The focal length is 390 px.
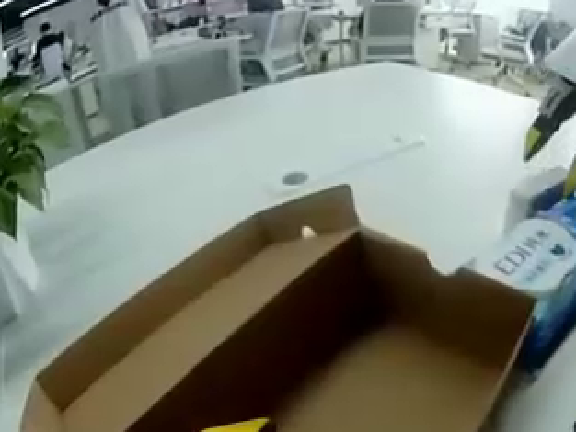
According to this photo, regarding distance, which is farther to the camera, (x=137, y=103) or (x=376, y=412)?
(x=137, y=103)

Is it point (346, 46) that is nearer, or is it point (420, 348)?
point (420, 348)

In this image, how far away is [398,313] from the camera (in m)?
0.319

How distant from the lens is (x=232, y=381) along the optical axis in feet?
0.807

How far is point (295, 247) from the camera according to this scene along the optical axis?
1.176 ft

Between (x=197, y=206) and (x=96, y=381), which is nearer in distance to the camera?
(x=96, y=381)

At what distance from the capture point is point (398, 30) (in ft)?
9.264

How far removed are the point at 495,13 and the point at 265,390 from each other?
16.611 ft

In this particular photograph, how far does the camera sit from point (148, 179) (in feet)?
2.271

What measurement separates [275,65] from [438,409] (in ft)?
9.515

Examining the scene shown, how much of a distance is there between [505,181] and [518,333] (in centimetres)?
34.5

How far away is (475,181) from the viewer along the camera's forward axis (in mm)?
518

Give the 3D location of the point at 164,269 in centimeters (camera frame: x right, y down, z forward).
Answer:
(-15.3, 5.9, 45.7)

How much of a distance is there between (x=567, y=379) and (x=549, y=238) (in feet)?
0.426

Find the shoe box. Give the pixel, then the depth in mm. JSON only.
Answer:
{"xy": [306, 368], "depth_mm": 299}

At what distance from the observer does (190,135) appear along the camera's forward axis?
33.50 inches

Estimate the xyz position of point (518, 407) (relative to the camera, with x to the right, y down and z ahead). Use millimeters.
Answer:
(167, 146, 231)

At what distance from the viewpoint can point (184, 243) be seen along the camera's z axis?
1.621ft
